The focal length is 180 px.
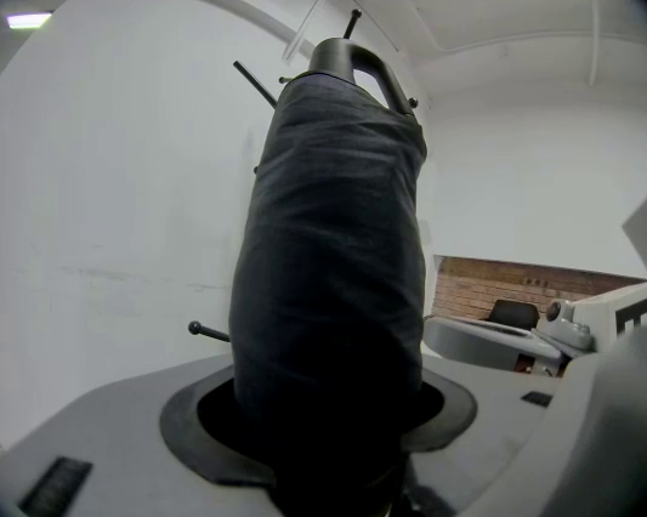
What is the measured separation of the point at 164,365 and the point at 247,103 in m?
0.935

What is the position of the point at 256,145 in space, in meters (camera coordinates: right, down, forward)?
(-0.238, -0.405, 0.567)

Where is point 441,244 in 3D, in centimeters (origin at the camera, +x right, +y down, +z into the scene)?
(97.4, -11.2, 136.5)

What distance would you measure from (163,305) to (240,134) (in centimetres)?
60.4

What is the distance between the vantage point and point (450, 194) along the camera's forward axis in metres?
1.371

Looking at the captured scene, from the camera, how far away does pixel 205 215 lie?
19.25 inches

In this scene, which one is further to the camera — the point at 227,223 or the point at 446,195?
the point at 446,195

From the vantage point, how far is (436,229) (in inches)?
55.47

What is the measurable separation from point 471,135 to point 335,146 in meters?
2.224

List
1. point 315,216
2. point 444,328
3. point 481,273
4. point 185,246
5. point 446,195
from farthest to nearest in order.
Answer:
point 446,195, point 481,273, point 185,246, point 444,328, point 315,216

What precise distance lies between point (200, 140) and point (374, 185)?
65.5 cm

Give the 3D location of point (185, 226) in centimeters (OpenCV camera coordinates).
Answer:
(-40.2, -9.2, 45.3)

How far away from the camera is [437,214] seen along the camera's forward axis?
4.670 ft

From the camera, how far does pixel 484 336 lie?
0.295 feet

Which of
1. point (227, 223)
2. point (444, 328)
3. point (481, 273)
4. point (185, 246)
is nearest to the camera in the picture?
point (444, 328)

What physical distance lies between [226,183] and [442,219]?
5.215 ft

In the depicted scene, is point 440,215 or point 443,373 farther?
point 440,215

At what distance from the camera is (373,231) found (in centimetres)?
6.0

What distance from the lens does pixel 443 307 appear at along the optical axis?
1384 mm

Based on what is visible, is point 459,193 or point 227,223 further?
point 459,193

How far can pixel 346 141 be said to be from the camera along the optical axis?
6.0cm

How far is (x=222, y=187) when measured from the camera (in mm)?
513

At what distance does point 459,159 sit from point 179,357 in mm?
2307
